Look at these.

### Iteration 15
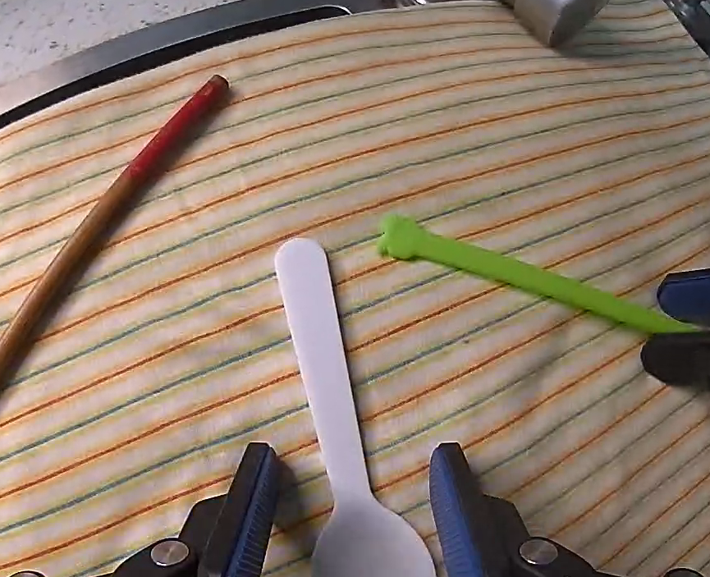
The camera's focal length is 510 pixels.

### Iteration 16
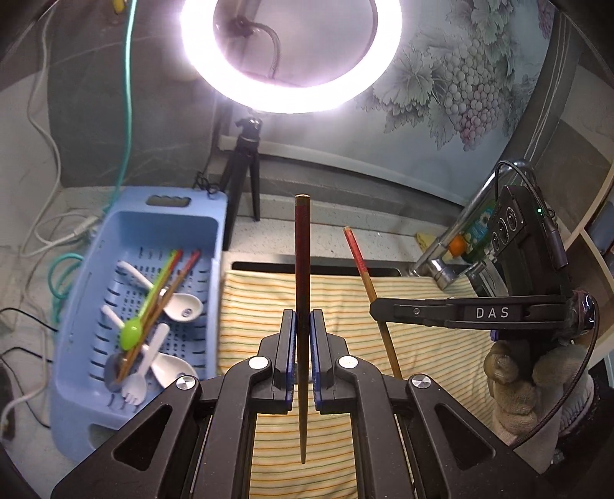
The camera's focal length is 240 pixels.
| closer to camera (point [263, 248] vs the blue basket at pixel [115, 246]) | the blue basket at pixel [115, 246] |
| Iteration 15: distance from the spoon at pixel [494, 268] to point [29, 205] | 0.148 meters |
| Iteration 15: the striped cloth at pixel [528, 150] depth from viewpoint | 0.169 meters |
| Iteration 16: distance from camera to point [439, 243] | 0.414 meters |
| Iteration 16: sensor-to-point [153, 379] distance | 0.208 meters |
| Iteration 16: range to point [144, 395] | 0.189 meters |
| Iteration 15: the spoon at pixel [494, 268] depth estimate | 0.147 meters |
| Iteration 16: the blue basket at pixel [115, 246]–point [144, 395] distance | 0.214 meters |
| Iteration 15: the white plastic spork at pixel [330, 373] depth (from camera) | 0.131 meters |
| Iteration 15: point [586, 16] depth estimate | 0.186 meters |
